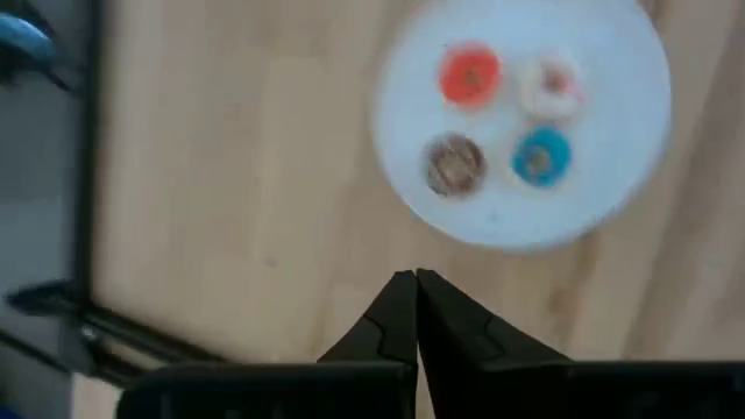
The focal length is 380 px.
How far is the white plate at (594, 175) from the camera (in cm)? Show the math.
Physical size ≈ 20.1 cm
Edges: (373, 125), (669, 125)
Size in pixels = 669 - 373 = 296 px
Distance from the camera = focal length * physical size / size in pixels = 380 * 20.1 / 296 = 25.8 cm
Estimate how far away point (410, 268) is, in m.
0.319
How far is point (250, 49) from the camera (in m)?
0.335
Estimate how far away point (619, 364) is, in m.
0.035
